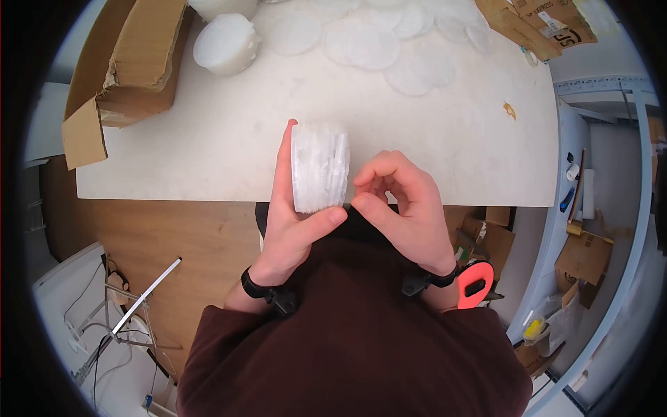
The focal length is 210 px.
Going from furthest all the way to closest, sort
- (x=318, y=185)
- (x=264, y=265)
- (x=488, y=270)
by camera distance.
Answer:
1. (x=488, y=270)
2. (x=264, y=265)
3. (x=318, y=185)

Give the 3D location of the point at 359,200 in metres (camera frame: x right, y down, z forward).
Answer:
(0.010, -0.002, 0.178)

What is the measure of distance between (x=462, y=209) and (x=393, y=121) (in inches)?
43.19

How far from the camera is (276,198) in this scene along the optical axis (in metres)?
0.220

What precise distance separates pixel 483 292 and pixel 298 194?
3.253 ft

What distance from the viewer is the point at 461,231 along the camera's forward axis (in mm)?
1176

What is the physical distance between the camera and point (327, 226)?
193 mm

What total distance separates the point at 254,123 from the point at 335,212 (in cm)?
19.7

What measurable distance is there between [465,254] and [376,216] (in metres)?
1.152

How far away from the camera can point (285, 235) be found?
212mm

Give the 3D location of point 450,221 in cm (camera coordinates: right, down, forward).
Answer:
(64.8, 11.9, 123.3)

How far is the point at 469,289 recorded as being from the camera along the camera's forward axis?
747mm

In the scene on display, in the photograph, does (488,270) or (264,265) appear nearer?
(264,265)

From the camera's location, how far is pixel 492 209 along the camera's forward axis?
38.37 inches

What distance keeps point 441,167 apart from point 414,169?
0.560 feet

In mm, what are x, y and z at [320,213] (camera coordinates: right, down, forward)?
(-24, 9, 194)

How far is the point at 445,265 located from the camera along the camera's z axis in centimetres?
22.4

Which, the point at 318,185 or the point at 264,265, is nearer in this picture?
the point at 318,185

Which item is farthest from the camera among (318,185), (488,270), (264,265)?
(488,270)

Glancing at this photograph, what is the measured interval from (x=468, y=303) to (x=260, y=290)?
2.918 feet

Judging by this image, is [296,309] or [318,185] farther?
[296,309]

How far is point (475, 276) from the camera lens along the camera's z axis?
0.749 meters

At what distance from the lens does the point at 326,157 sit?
16.9 cm
